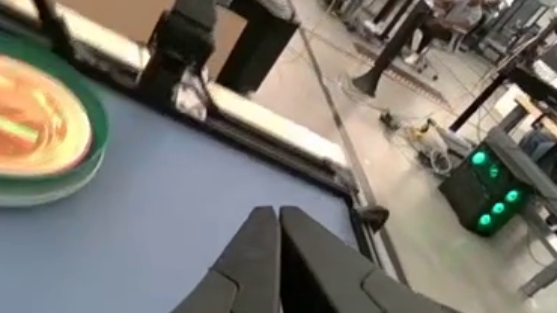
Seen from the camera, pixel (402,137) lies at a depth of 4.00 metres.
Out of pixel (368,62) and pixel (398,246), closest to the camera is pixel (398,246).
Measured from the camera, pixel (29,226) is 0.43 metres away.
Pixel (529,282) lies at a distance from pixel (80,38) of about 3.14 metres.
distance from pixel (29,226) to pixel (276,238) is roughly 0.41 metres
